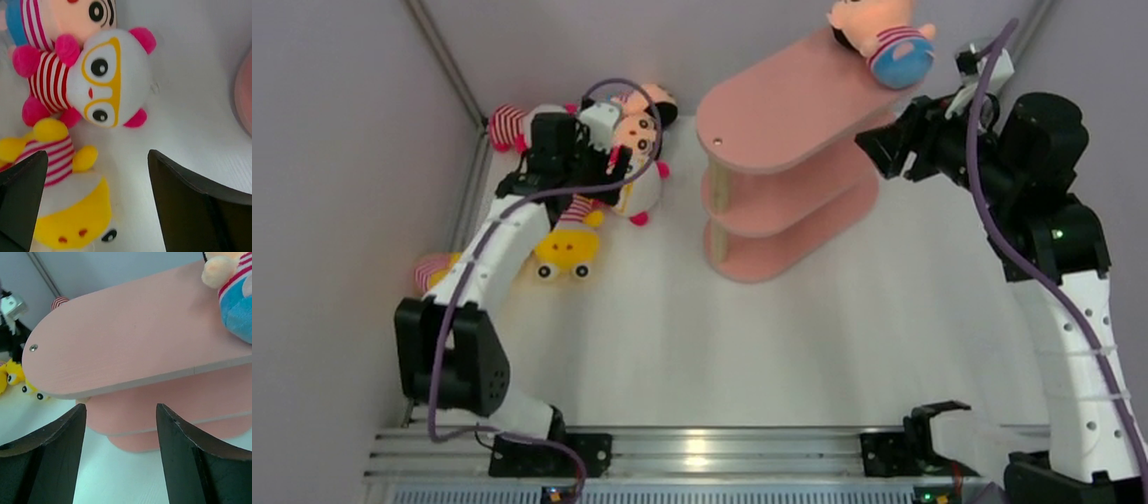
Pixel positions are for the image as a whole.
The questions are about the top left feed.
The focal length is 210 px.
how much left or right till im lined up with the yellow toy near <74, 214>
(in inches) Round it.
1 in left.

